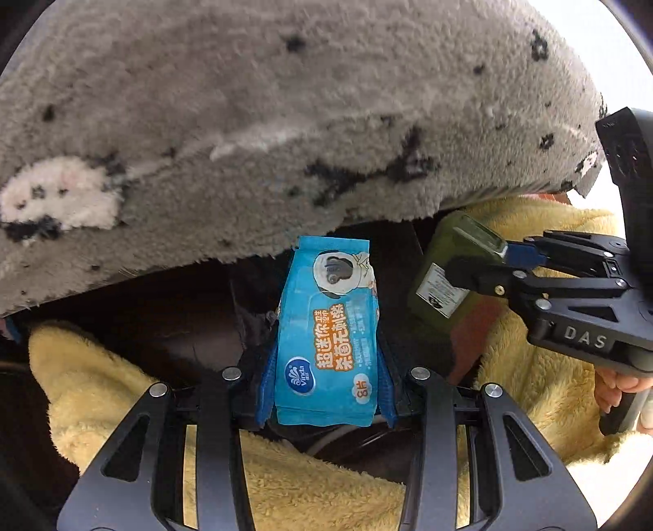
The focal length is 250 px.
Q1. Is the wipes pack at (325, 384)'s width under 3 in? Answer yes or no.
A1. Yes.

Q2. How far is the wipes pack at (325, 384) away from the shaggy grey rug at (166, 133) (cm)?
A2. Taking depth into account, the wipes pack at (325, 384) and the shaggy grey rug at (166, 133) are 11.6 cm apart.

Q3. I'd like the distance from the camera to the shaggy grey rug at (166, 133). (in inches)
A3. The z-distance from the camera to the shaggy grey rug at (166, 133) is 3.0 in.

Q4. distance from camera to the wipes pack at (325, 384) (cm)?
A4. In camera coordinates, the wipes pack at (325, 384) has a depth of 8.7 cm.

